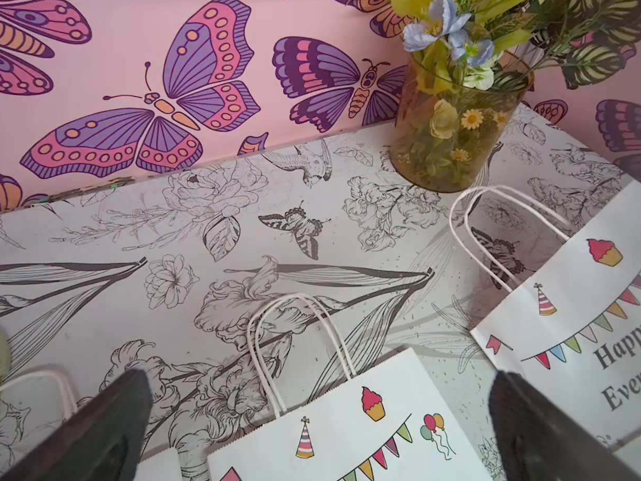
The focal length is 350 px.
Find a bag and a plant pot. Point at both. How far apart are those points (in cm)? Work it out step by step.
Bag: pixel (372, 449), depth ≈ 29.1 cm
Plant pot: pixel (452, 119), depth ≈ 44.7 cm
Offset in the image plane ≈ 31.2 cm
Depth offset = 44.7 − 29.1 = 15.6 cm
Distance = √(offset in the image plane² + depth offset²) = √(31.2² + 15.6²) = 34.9 cm
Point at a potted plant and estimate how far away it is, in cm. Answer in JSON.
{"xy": [476, 10], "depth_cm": 38.6}
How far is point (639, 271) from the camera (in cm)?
32.2
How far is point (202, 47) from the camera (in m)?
0.447
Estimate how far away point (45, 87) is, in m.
0.396
